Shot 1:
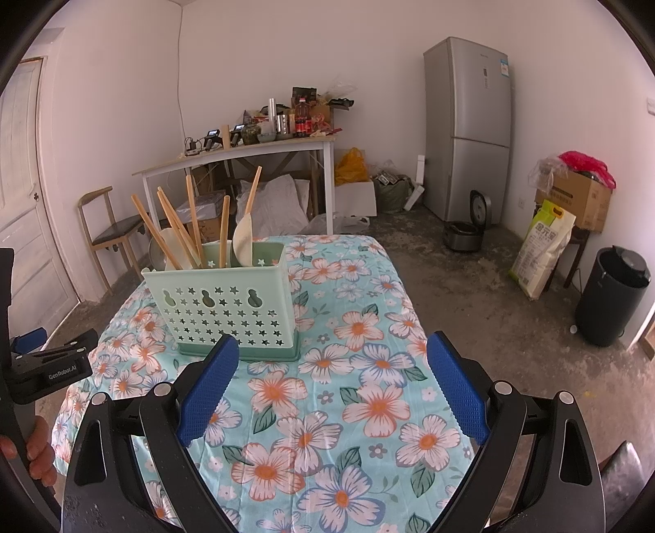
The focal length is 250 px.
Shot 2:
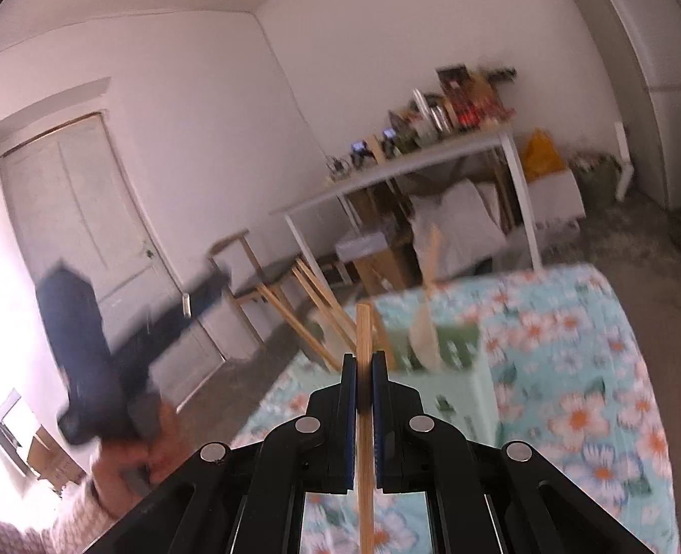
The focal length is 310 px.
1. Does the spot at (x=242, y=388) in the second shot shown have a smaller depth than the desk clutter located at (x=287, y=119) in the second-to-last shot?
no
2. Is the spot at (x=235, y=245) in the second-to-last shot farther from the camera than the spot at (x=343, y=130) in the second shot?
no
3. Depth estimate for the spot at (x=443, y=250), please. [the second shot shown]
5.4 feet
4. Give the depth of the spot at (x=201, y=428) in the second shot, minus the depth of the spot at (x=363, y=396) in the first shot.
3.7 feet
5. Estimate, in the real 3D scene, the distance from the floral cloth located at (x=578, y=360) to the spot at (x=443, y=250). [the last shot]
4.7 feet
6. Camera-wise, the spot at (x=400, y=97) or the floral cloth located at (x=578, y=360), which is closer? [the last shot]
the floral cloth located at (x=578, y=360)
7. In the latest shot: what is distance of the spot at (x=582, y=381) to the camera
0.8 feet
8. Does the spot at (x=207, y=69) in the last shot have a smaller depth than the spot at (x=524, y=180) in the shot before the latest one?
no
